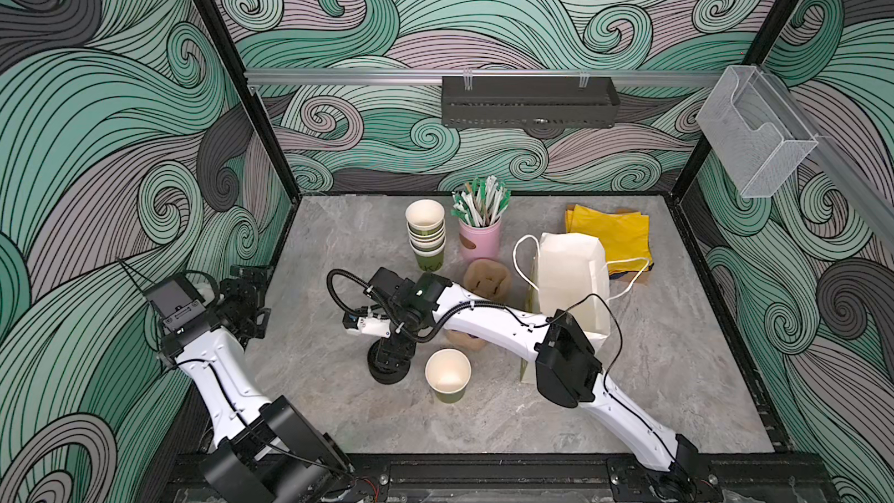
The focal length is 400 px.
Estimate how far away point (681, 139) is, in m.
1.13
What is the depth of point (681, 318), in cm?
97.5
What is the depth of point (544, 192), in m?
1.27
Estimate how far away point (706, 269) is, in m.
1.12
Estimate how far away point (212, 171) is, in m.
0.89
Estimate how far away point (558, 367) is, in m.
0.55
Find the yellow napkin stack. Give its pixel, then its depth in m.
(626, 238), 1.077 m
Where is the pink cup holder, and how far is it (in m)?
(476, 242), 0.994 m
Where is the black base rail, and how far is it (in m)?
(587, 479), 0.760 m
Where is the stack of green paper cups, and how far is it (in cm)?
(425, 219), 96.5 cm
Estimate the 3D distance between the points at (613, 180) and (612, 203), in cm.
8.6
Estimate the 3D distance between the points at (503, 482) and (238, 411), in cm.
53.9
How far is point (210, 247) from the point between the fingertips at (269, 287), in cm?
20.4
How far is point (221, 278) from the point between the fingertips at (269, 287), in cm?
20.8
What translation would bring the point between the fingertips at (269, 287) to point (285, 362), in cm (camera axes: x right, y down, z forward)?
-1.4, 18.4, 10.3
